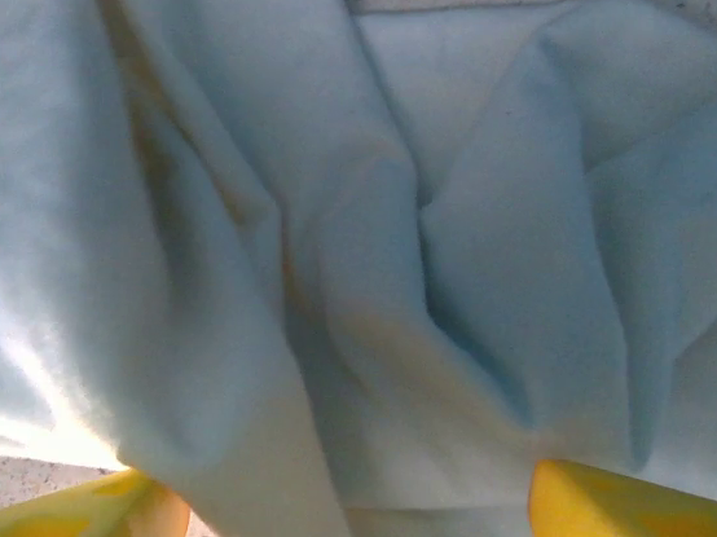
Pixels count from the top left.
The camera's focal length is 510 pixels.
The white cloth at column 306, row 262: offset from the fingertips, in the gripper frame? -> left by 13 millimetres / up by 21 millimetres / forward by 57 millimetres
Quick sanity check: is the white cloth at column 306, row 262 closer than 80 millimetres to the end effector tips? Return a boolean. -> true
